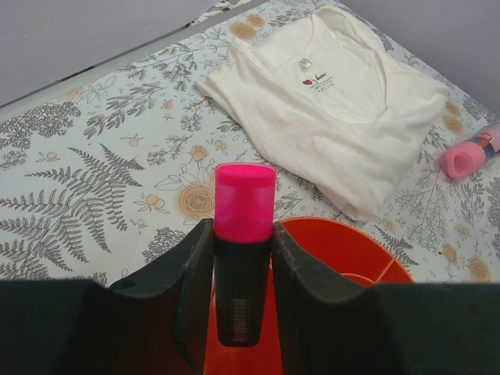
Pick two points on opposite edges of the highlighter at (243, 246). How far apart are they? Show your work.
True size ≈ 8.7 cm
Edges: (242, 346), (245, 163)
Apparent size = √((245 − 242)² + (346 − 163)²) = 183 px
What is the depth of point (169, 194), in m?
0.291
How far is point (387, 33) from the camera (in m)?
0.590
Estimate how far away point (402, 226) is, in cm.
34.8
